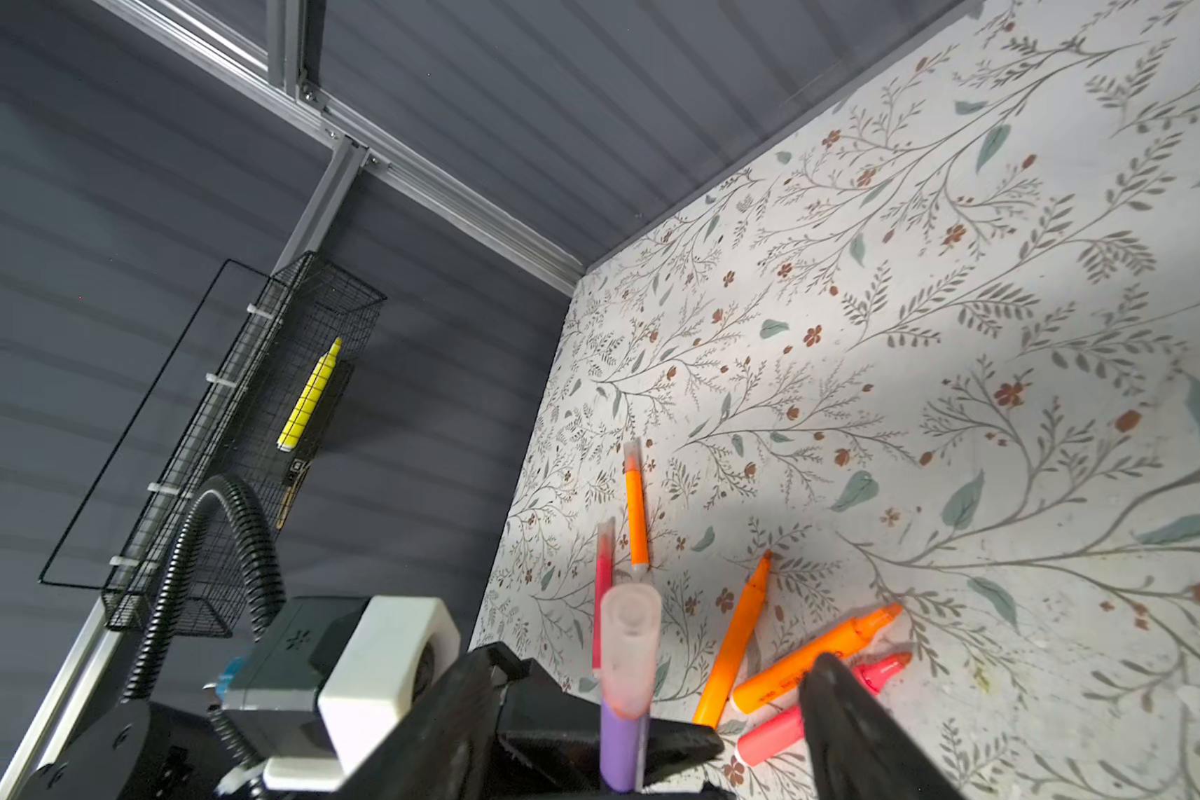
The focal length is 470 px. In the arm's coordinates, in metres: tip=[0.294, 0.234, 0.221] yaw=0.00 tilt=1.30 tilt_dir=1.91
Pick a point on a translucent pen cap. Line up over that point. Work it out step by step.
Translucent pen cap: at (632, 602)
Spot straight below the gripper: (1011, 745)
Offset right in the image: about -0.014 m
Offset up in the image: about 0.019 m
Image right, in the arm's axes = (cos(yaw), sin(yaw)) = (cos(0.00), sin(0.00)) = (1.000, 0.000)
Image up, in the arm's axes = (-sin(yaw), cos(yaw)) = (0.000, 1.000)
Move = offset right * image right + offset up * image up = -0.014 * (1.000, 0.000) + 0.019 * (0.000, 1.000) = (-0.014, 0.019) m
Goal = tip + move = (0.294, 0.234) + (-0.014, 0.019) = (0.280, 0.253) m
Distance to move = sqrt((-0.014)^2 + 0.019^2) = 0.024 m
Already lined up (within 0.02 m)? 0.024 >= 0.02, so no
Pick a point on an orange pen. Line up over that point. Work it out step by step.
Orange pen: at (852, 635)
Spot straight below the gripper: (1011, 745)
Offset right in the image: about -0.053 m
Offset up in the image: about 0.051 m
Image right, in the arm's axes = (cos(yaw), sin(yaw)) = (cos(0.00), sin(0.00)) = (1.000, 0.000)
Image up, in the arm's axes = (-sin(yaw), cos(yaw)) = (0.000, 1.000)
Move = offset right * image right + offset up * image up = -0.053 * (1.000, 0.000) + 0.051 * (0.000, 1.000) = (-0.053, 0.051) m
Goal = tip + move = (0.294, 0.234) + (-0.053, 0.051) = (0.241, 0.285) m
Distance to move = sqrt((-0.053)^2 + 0.051^2) = 0.074 m
Already lined up (within 0.02 m)? 0.074 >= 0.02, so no
